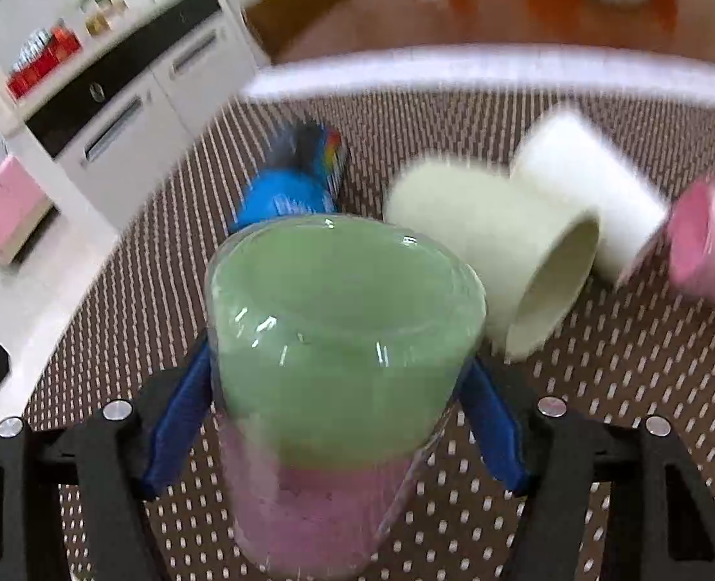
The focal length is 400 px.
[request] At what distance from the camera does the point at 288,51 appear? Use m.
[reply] 0.56 m
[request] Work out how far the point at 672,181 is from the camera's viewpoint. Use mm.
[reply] 222 mm
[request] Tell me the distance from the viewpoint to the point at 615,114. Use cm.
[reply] 27 cm
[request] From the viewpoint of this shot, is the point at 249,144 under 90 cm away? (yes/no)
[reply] yes
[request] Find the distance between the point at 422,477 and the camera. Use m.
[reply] 0.19 m
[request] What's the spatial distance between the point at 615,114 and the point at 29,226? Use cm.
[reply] 313 cm
